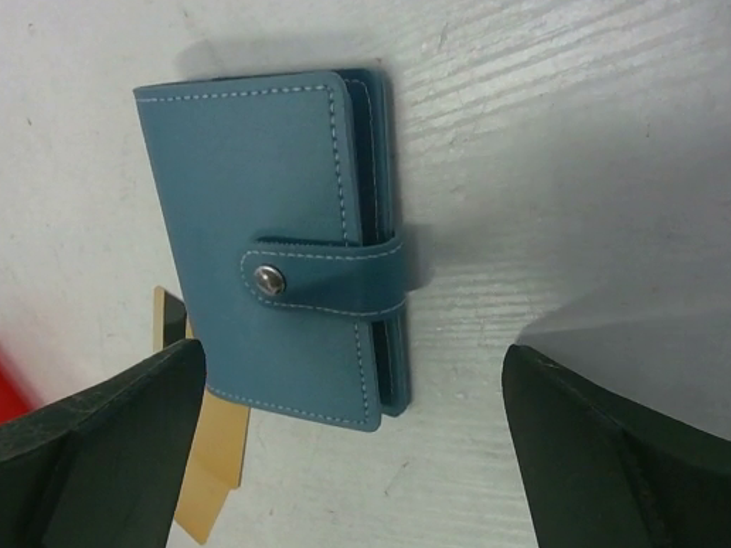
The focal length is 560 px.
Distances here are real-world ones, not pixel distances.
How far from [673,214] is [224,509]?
0.233m

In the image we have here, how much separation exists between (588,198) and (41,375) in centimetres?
31.0

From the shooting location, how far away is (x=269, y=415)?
0.216 meters

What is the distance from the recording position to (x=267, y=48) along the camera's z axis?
0.154m

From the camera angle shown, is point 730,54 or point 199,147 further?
point 199,147

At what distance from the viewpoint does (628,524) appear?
0.079 metres

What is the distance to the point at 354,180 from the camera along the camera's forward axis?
14.0 centimetres

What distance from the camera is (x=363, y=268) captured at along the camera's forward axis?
5.59 inches

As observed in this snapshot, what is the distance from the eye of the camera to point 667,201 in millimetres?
117

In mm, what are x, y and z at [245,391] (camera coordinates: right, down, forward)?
(-40, 40, 186)

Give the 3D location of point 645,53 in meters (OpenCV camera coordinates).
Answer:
(0.055, -0.043, 0.109)

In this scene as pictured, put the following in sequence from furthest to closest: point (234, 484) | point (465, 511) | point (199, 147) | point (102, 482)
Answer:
1. point (234, 484)
2. point (465, 511)
3. point (199, 147)
4. point (102, 482)

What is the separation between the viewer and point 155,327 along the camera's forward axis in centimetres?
23.5

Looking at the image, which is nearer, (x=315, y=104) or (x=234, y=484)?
(x=315, y=104)

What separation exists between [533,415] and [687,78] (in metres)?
0.075

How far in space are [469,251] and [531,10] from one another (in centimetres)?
5.7

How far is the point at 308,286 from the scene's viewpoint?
15.2 cm

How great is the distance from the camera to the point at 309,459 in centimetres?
21.4

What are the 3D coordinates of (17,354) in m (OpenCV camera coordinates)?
(-0.202, 0.047, 0.320)

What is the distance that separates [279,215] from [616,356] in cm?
9.3

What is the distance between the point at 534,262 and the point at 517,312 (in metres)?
0.015

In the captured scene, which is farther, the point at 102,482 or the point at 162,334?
the point at 162,334

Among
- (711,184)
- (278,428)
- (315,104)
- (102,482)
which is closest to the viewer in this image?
(102,482)
